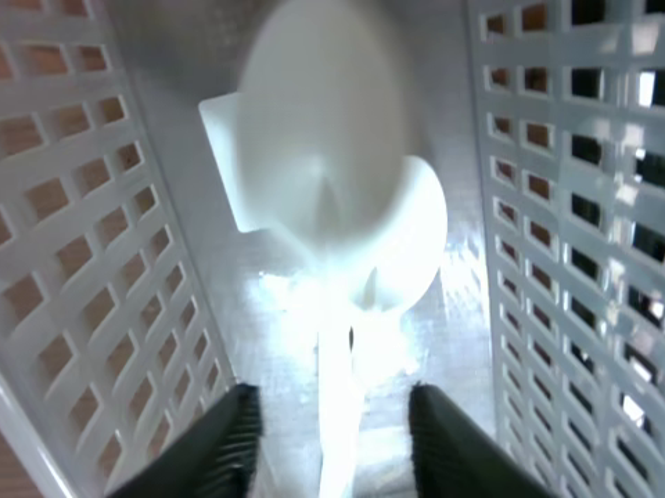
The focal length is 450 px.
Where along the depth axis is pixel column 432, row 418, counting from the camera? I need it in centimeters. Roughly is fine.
8 cm

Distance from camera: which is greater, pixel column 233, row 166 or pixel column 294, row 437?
pixel column 294, row 437

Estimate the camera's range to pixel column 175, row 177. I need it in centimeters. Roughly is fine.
15 cm

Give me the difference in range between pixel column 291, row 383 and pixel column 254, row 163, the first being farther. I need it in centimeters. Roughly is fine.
5 cm

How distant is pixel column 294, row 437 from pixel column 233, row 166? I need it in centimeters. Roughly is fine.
12 cm

